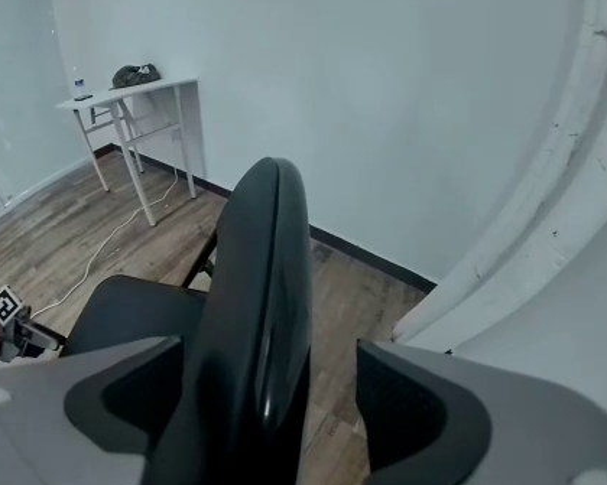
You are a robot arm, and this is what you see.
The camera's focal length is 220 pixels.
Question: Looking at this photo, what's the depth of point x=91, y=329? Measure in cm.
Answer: Approximately 34.9 cm.

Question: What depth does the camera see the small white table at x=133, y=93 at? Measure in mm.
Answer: Its depth is about 690 mm.

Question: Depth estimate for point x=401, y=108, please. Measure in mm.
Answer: 713 mm, roughly.

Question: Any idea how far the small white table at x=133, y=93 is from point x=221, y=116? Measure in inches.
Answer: I get 18.9 in.

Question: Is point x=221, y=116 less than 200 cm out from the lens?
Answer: Yes.

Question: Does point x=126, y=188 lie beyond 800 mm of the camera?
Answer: Yes.

